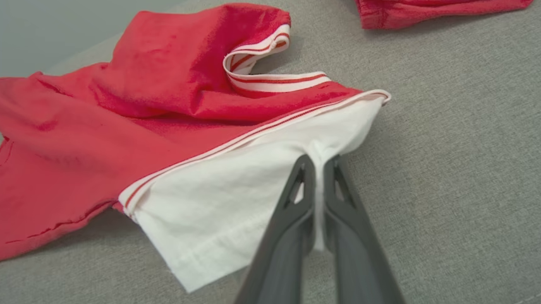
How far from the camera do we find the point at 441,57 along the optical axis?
0.220 metres

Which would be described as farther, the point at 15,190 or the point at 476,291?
the point at 15,190

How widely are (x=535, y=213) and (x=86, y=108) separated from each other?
1.113ft

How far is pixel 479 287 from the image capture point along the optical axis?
0.158m

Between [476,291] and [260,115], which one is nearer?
[476,291]

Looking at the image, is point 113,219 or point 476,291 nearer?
point 476,291

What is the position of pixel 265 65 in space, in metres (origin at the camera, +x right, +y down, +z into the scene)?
(-0.005, -0.078, 0.281)

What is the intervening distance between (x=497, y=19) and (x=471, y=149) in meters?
0.122

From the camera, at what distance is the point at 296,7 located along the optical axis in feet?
1.031

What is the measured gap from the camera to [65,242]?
0.260 meters

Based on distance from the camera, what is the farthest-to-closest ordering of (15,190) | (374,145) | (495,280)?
1. (15,190)
2. (374,145)
3. (495,280)

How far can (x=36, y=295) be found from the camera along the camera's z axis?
0.820 feet

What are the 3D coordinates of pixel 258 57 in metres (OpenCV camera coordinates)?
(-0.011, -0.082, 0.268)

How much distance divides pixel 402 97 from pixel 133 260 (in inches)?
8.85

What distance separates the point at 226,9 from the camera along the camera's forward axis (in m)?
0.255

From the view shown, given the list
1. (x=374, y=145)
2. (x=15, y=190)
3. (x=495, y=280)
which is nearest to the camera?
(x=495, y=280)

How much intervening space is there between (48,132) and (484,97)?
35.8cm

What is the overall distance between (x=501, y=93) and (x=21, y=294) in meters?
0.383

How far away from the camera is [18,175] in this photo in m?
0.304

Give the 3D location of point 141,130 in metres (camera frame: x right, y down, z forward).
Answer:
(-0.102, -0.018, 0.259)

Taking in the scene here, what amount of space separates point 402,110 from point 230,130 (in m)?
0.127

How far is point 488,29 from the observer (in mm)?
218

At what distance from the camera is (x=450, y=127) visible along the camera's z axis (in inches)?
7.65
